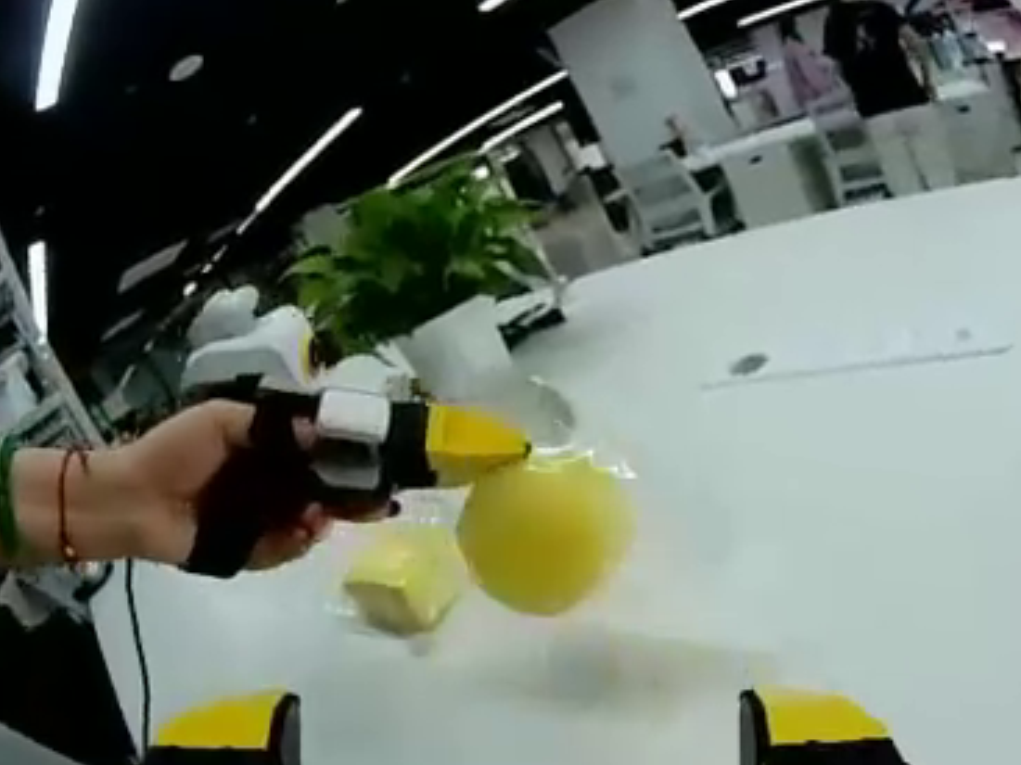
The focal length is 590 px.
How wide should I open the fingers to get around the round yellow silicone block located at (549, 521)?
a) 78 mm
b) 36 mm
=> a
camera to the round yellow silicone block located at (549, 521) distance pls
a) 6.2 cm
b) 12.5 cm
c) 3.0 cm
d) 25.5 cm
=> d
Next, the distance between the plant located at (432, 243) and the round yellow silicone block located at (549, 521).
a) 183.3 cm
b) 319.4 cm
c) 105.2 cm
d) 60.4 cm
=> d
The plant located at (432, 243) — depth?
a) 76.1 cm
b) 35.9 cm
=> a
